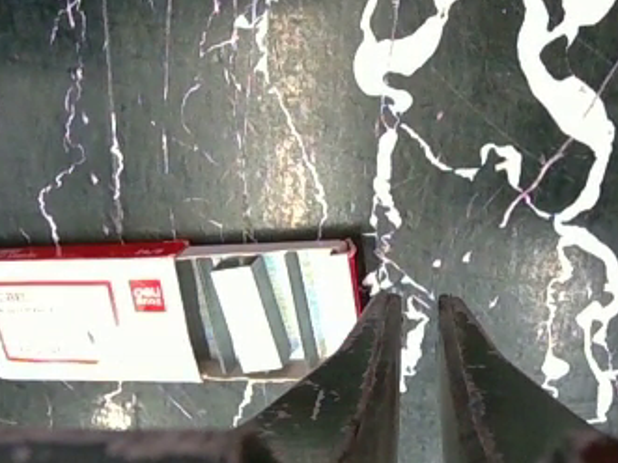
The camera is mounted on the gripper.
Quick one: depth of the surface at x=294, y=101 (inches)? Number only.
7.4

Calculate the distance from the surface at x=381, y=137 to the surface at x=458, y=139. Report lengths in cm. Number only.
2.0

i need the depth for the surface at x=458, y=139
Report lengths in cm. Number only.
17.8

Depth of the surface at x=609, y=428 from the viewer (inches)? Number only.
3.0

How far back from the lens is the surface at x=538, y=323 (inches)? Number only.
7.4

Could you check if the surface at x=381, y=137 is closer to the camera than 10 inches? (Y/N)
Y.

